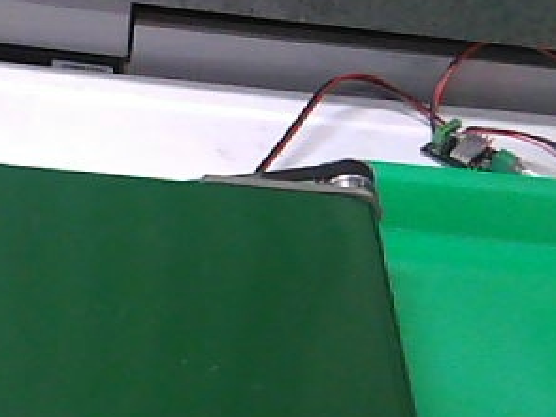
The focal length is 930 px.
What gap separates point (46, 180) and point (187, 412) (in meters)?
0.127

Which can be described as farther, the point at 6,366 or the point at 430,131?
the point at 430,131

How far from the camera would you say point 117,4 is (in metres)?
0.545

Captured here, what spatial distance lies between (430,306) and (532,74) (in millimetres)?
200

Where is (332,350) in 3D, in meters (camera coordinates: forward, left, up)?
(0.340, -0.020, -0.051)

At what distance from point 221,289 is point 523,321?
0.180m

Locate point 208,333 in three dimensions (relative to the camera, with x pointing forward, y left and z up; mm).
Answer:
(336, 25, -45)

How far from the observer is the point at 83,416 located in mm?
299

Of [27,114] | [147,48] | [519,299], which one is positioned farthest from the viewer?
[147,48]

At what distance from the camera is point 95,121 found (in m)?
0.532

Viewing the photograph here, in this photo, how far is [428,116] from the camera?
1.923 ft

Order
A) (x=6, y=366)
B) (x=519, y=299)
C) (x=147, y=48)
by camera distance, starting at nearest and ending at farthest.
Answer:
1. (x=6, y=366)
2. (x=519, y=299)
3. (x=147, y=48)

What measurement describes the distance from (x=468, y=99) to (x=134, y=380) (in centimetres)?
35.6

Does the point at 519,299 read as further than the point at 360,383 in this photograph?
Yes

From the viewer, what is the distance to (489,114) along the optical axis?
0.605 meters

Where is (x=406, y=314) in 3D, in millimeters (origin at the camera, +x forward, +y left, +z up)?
(456, -61, -51)

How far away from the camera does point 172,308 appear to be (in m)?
0.342

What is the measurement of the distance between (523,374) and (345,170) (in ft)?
0.407

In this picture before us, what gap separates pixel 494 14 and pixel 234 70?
5.94 inches

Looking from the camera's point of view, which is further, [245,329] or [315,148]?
[315,148]

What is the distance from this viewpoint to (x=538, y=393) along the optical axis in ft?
1.417

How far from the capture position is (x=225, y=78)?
0.584 m

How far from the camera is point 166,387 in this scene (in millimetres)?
314
